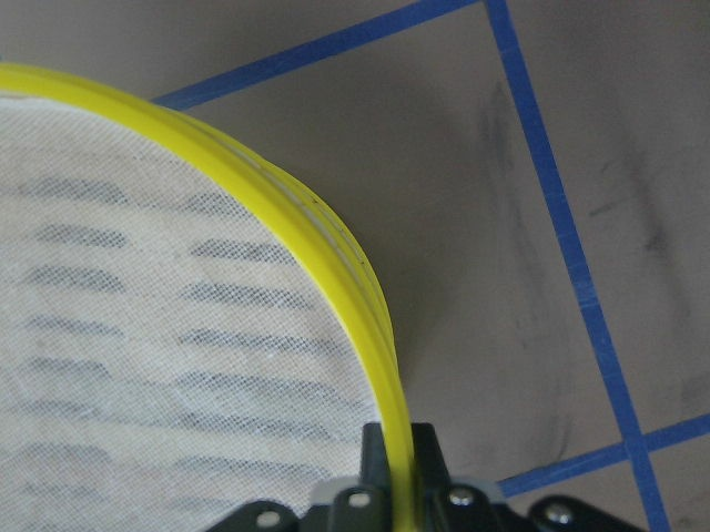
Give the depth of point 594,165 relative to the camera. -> 9.8in
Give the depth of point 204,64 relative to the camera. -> 9.8in
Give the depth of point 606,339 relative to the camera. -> 10.0in
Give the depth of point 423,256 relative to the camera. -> 10.0in
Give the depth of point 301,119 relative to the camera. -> 9.8in
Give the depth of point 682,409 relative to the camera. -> 10.1in
